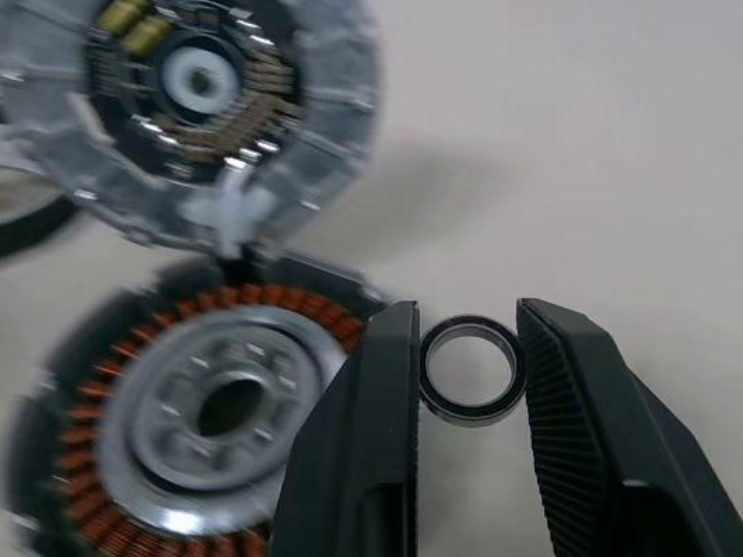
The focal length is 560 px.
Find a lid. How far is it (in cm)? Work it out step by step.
Location: (188, 76)
Opposite edges: (2, 89), (378, 89)
Apparent span = 378 - 2 = 376 px
Real span ≈ 9.3 cm
Depth = focal length * real span / apparent span = 560 * 9.3 / 376 = 13.9 cm
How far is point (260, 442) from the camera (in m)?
0.128
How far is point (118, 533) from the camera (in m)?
0.118
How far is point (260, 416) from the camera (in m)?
0.133
